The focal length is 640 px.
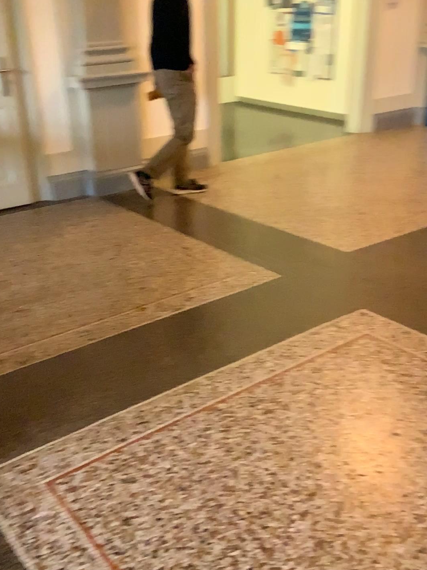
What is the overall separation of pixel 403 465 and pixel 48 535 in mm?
1165

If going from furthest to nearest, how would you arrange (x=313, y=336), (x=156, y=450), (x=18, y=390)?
(x=313, y=336) > (x=18, y=390) > (x=156, y=450)

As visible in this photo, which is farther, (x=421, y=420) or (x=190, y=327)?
(x=190, y=327)

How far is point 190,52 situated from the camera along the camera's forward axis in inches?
179

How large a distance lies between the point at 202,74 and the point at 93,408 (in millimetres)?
3017

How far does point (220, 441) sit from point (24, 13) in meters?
3.69

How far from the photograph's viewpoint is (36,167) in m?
4.99

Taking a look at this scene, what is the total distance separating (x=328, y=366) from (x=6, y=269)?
209 cm

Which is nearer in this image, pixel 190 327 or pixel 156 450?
pixel 156 450

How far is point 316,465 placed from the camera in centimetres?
215

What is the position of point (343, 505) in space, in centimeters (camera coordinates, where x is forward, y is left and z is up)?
(197, -40, -68)

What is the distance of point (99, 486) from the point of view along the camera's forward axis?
81.2 inches

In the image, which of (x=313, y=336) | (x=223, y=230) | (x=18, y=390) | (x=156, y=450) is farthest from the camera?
(x=223, y=230)

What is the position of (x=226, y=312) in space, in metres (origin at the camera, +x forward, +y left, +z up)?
(3.21, -0.06, -0.14)

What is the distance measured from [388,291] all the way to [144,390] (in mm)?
1498

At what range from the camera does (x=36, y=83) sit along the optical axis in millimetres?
4858

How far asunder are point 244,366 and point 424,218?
90.8 inches

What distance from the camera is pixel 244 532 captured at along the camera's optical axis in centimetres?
188

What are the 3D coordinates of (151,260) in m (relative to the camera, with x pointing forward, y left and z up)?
(3.88, 0.38, 0.15)

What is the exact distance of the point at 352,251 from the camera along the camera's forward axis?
392 cm

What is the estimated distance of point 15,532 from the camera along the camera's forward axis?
6.17ft

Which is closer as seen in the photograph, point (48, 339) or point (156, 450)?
point (156, 450)

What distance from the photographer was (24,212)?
488 cm
